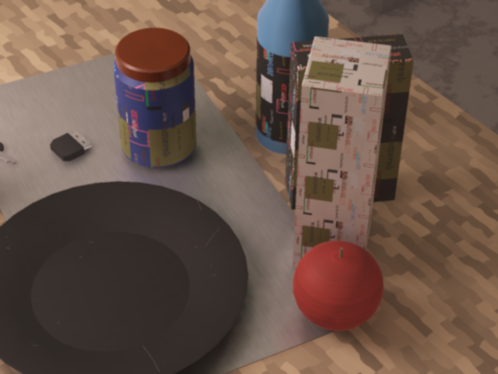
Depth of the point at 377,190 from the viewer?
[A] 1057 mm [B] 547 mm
[A] 1057 mm
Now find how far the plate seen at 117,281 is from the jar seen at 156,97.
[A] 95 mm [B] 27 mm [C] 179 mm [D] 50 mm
[C] 179 mm
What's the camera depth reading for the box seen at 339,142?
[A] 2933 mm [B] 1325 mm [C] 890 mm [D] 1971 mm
[C] 890 mm
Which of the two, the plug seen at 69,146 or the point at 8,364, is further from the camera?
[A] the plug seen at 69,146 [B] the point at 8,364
[A] the plug seen at 69,146
